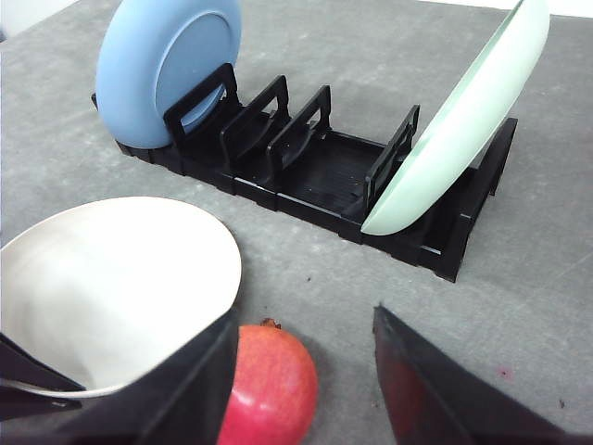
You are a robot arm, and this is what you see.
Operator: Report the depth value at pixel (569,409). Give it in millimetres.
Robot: 269 millimetres
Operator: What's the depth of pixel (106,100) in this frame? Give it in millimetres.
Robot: 357 millimetres
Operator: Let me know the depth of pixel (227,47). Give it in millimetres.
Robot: 444 millimetres
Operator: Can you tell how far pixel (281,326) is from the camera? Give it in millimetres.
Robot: 331 millimetres
